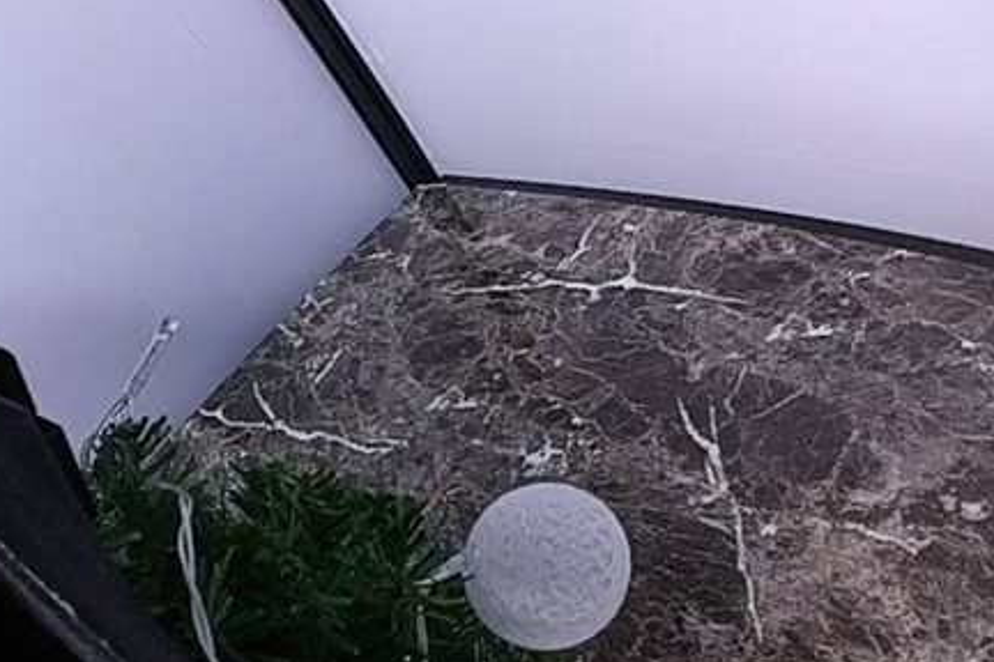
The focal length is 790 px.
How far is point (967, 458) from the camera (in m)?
0.33
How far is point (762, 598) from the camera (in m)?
0.35
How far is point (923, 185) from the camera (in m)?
0.42
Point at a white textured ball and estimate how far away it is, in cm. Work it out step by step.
Position in the image: (544, 548)
Endpoints: (547, 483), (547, 649)
Apparent size = 649 − 483 = 166 px
Real size ≈ 5.0 cm
Distance = focal length × real size / apparent size = 790 × 5.0 / 166 = 23.8 cm
